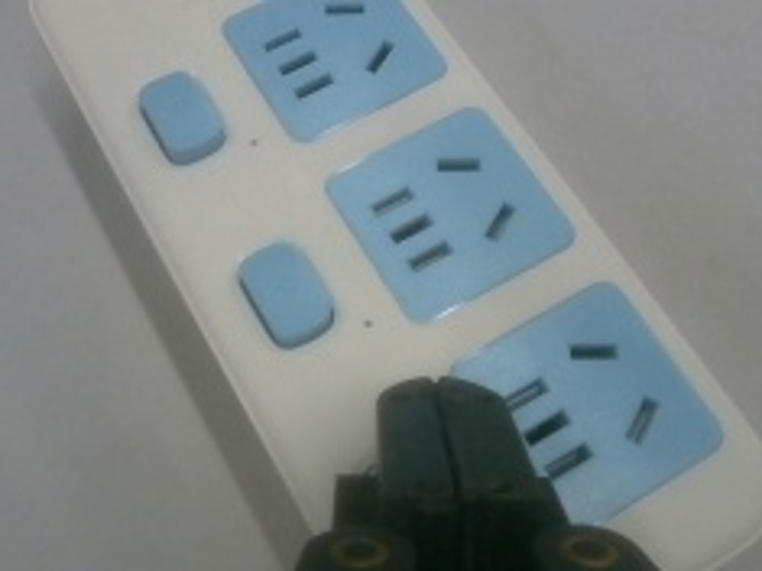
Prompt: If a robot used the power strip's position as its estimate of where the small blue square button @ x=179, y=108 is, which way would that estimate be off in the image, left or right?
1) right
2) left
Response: 1

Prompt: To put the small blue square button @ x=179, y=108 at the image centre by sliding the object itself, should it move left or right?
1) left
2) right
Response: 2

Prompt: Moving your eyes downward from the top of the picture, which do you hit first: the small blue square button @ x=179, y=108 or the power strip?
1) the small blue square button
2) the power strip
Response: 1

